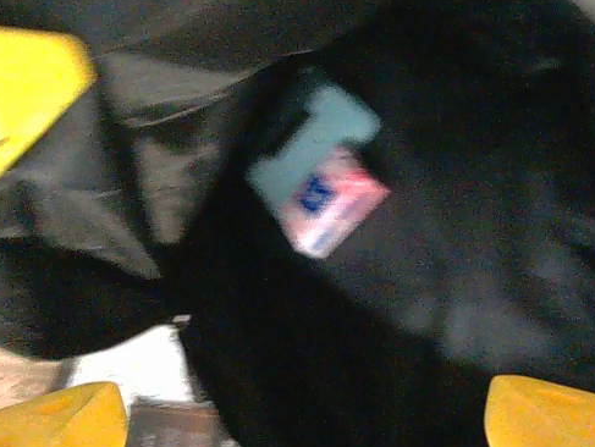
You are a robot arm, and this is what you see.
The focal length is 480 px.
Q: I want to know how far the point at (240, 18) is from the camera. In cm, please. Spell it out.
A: Eighteen centimetres
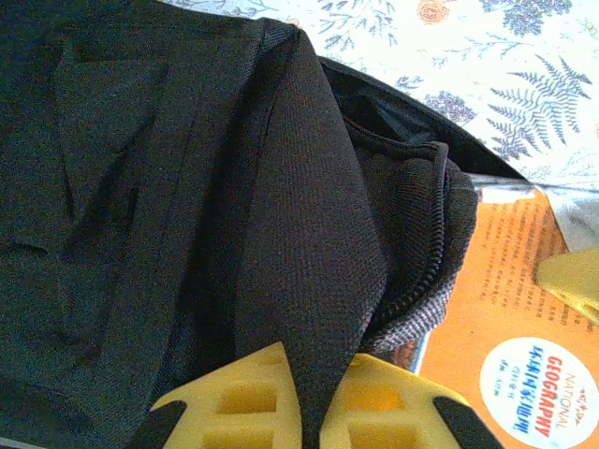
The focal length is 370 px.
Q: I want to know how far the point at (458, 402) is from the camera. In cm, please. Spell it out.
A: Six centimetres
